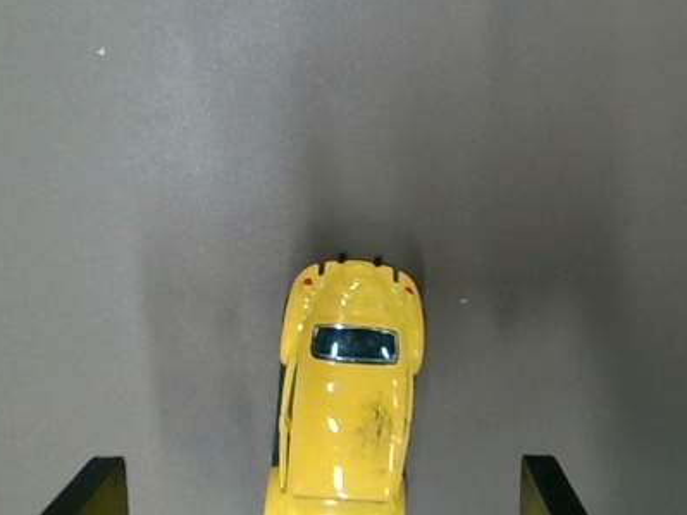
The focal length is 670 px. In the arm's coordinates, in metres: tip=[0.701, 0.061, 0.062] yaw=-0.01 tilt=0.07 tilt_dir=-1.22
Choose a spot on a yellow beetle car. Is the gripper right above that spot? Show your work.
Yellow beetle car: at (352, 331)
Going straight down, the gripper lands at: (328, 417)
Gap right in the image ≈ 0.008 m
Gap up in the image ≈ 0.023 m
Image right, in the arm's axes = (cos(yaw), sin(yaw)) = (cos(-0.01), sin(-0.01)) = (1.000, -0.010)
Image up, in the arm's axes = (-sin(yaw), cos(yaw)) = (0.010, 1.000)
Move = gap right × image right + gap up × image up = 0.008 × (1.000, -0.010) + 0.023 × (0.010, 1.000) = (0.008, 0.023) m
Goal = tip + move = (0.701, 0.061) + (0.008, 0.023) = (0.709, 0.084) m
Distance to move = √(0.008² + 0.023²) = 0.024 m
Lined up (within 0.02 m)? 0.024 ≥ 0.02, so no
